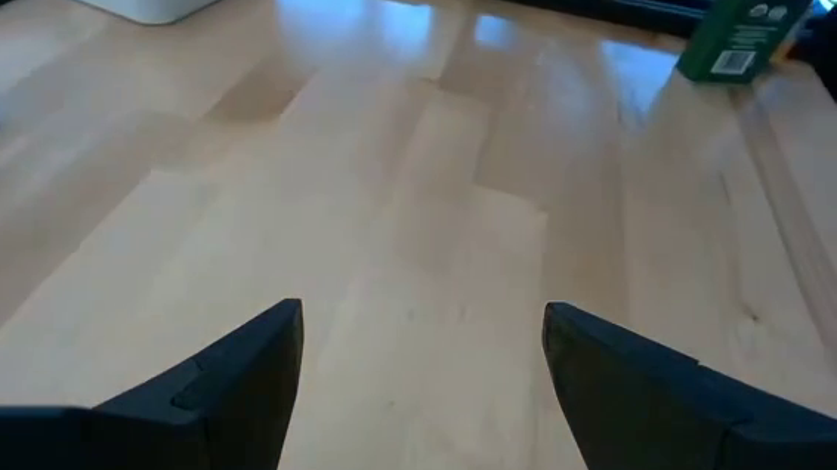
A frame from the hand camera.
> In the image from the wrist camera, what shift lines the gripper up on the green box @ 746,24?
Right 28.1 cm, up 8.8 cm
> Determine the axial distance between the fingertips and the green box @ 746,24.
About 30.6 cm
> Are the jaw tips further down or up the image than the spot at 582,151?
Down
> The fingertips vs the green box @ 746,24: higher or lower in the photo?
Lower
